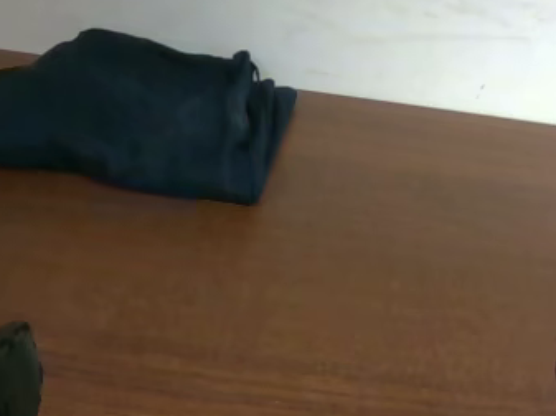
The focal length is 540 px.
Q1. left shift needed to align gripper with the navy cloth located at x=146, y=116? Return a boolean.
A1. True

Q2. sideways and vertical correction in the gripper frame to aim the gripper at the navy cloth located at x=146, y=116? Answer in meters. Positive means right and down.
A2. -0.134, 0.095

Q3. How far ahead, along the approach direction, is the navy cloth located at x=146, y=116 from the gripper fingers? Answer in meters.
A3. 0.351

